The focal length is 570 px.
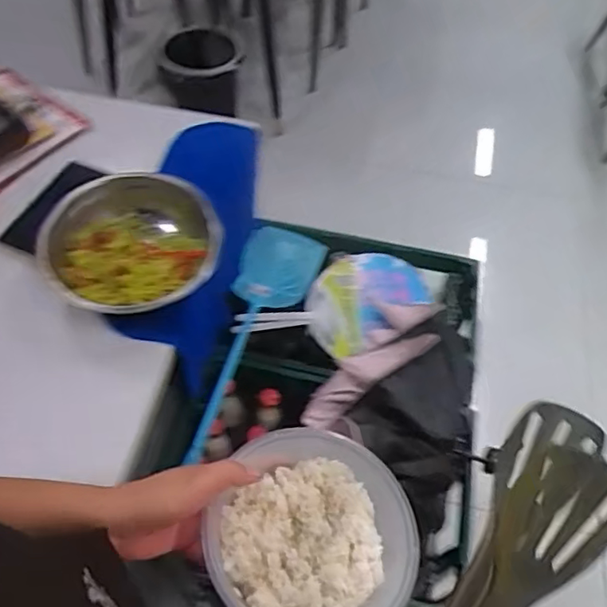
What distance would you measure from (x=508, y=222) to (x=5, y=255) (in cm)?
206.7

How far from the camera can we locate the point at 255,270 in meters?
0.940

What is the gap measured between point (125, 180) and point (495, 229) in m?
2.048

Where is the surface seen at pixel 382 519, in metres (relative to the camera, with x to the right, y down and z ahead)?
(0.066, 0.180, 0.478)

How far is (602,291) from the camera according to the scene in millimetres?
2473

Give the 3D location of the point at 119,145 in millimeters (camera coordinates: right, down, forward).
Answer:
(-283, -242, 879)

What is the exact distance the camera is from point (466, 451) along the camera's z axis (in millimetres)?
760

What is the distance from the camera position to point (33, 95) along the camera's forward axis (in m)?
0.846

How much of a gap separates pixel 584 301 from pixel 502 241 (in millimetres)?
461

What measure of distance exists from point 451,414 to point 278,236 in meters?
0.434

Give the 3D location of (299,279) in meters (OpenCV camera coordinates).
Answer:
(-0.007, -0.040, 0.954)

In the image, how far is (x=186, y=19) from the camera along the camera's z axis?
2.256 meters

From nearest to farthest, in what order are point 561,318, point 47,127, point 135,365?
point 135,365, point 47,127, point 561,318

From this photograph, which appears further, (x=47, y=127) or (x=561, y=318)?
(x=561, y=318)

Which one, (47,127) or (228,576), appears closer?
(228,576)

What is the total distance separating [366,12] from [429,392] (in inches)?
91.26

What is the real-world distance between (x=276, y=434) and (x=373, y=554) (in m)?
0.125

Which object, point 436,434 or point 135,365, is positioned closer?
point 135,365

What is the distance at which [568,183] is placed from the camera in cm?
215.0

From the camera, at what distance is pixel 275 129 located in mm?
2116

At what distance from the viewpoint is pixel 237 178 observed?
3.021 ft

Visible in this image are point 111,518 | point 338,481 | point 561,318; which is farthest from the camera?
point 561,318

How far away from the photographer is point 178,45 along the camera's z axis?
1.762 metres
